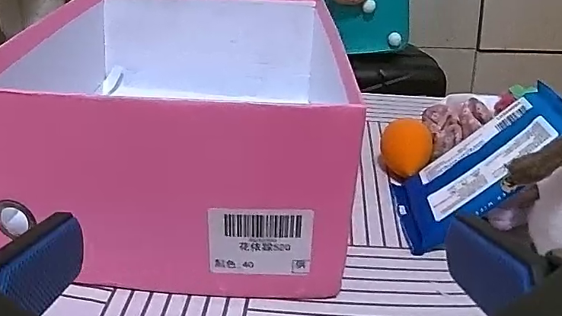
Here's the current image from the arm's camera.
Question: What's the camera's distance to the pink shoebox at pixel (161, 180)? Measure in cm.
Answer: 26.2

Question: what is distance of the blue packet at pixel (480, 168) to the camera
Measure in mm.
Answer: 338

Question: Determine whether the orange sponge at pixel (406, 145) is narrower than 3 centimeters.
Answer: no

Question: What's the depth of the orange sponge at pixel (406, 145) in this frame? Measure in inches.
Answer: 16.0

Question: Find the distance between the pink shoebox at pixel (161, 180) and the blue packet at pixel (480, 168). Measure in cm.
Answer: 20.1

